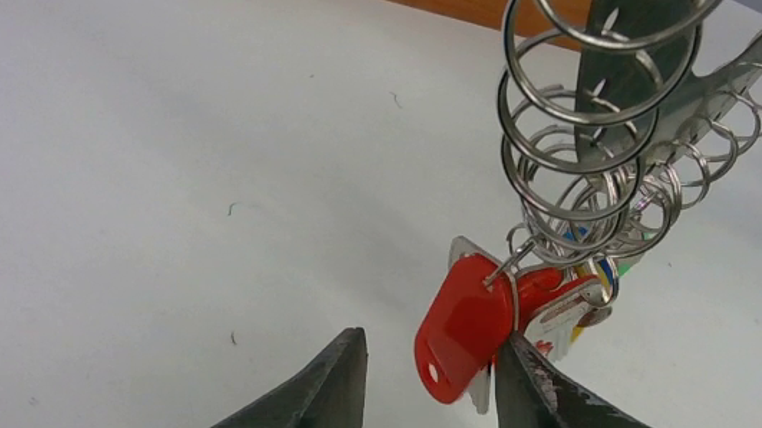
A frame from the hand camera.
Prompt: Estimate the camera's range to the red-tagged key @ [465, 325]. In millimetres, please. A rough figure will do.
Response: The range from the camera to the red-tagged key @ [465, 325] is 141 millimeters.

Prompt: How much do the fingers need to go left or right to get in line with the red-tagged key @ [465, 325]? In millimetres, please. A rough figure will do.
Response: Laterally, the red-tagged key @ [465, 325] lies away from the gripper tips by 9 millimeters right.

